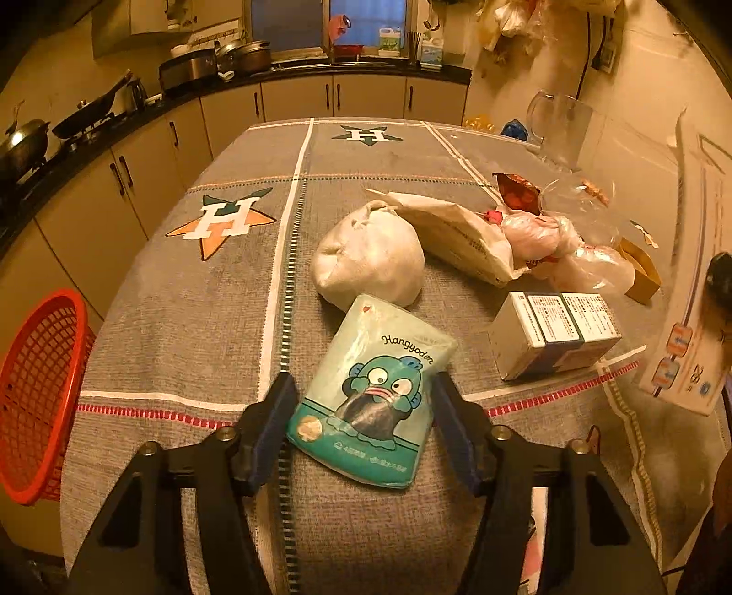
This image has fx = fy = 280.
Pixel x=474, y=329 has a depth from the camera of 15.5 cm.
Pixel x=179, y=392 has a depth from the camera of 11.8 cm.
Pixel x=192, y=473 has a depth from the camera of 6.0 cm.
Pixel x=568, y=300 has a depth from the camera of 12.8 cm.
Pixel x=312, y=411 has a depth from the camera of 10.6 cm.
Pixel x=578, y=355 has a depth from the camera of 12.1 cm.
